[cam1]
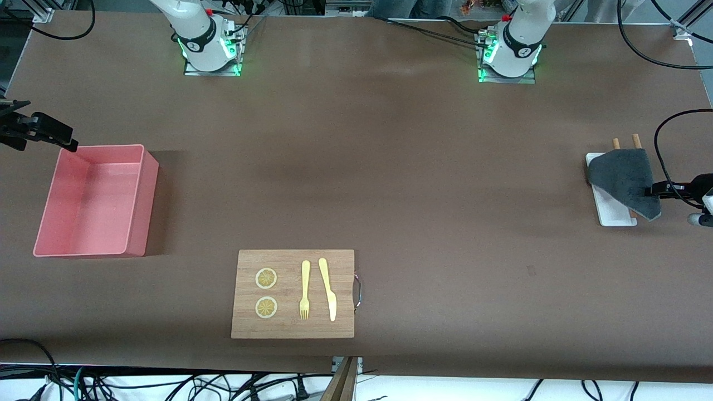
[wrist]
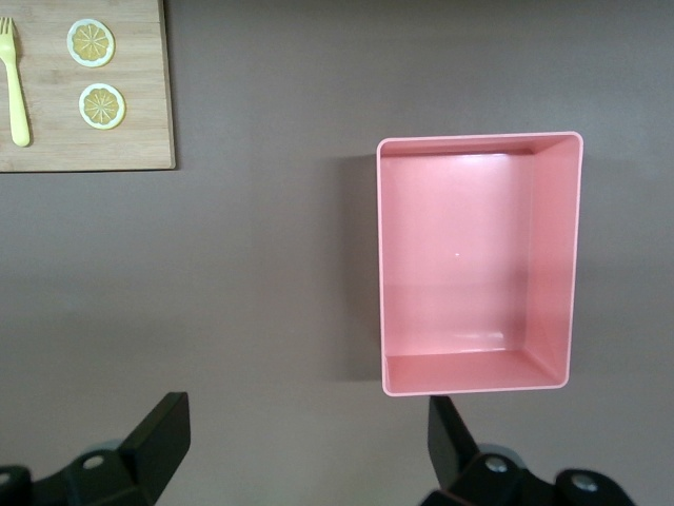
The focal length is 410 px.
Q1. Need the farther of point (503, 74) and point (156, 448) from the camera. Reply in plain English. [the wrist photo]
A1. The more distant is point (503, 74).

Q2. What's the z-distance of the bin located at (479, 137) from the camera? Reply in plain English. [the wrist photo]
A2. Around 18.5 inches.

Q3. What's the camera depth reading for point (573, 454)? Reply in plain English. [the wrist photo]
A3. Roughly 25.7 inches from the viewpoint.

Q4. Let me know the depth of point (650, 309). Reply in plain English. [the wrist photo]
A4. 24.1 inches from the camera.

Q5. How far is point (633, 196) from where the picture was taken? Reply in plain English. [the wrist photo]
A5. 22.9 inches.

